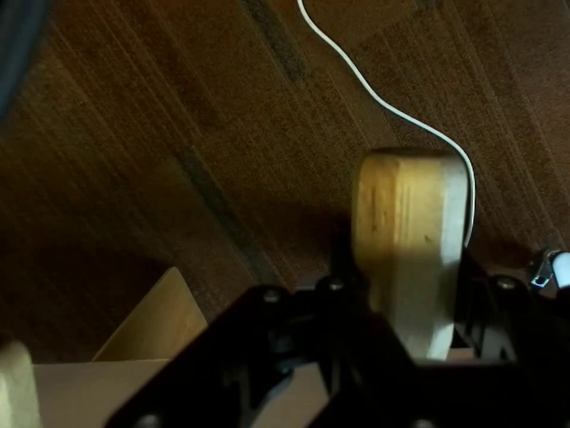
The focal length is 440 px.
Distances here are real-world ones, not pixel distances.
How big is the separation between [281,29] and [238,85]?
15.0cm

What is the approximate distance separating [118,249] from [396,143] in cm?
69.3

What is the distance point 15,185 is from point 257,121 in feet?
1.797

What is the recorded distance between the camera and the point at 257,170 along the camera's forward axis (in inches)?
39.48

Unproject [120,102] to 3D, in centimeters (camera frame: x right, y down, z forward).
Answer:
(-35.0, -23.9, 95.8)

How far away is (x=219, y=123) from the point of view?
38.33 inches

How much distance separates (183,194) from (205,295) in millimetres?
258

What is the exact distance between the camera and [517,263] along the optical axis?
3.553ft

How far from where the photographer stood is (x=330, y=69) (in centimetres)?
94.9

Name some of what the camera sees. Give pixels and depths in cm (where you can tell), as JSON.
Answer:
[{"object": "faceted wooden handle", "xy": [407, 208], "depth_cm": 13.4}, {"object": "white cable", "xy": [369, 89]}]

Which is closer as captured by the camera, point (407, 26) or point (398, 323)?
point (398, 323)

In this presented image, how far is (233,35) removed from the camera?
0.928 metres

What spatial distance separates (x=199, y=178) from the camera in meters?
1.004

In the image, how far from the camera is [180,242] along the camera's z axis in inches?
41.05

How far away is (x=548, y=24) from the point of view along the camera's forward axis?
931 millimetres

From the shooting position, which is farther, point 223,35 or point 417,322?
point 223,35

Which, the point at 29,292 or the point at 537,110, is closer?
the point at 537,110

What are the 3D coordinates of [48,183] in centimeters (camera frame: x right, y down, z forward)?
(-51.9, -6.6, 99.7)
